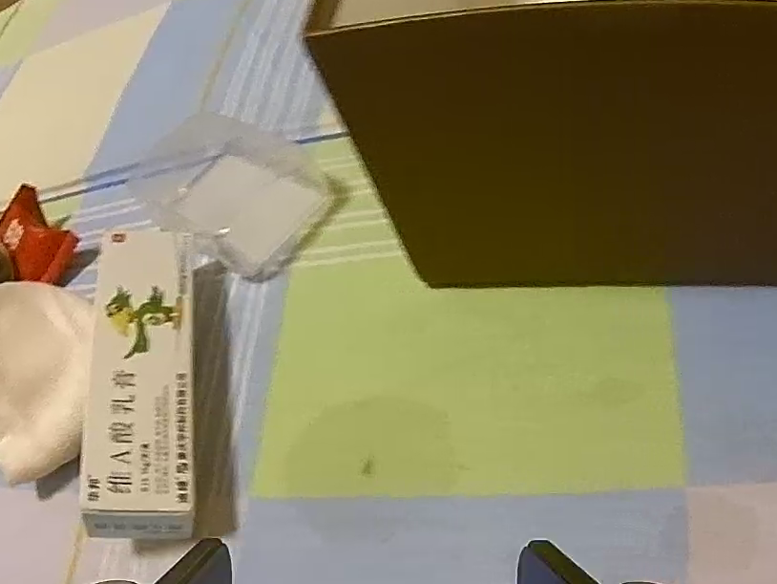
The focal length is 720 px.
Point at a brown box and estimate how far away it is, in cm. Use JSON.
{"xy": [652, 17], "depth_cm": 13.7}
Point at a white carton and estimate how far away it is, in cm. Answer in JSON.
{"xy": [137, 431], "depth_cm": 23.7}
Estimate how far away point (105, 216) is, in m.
0.351
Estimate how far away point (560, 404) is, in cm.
22.8
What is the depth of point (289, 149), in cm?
32.6
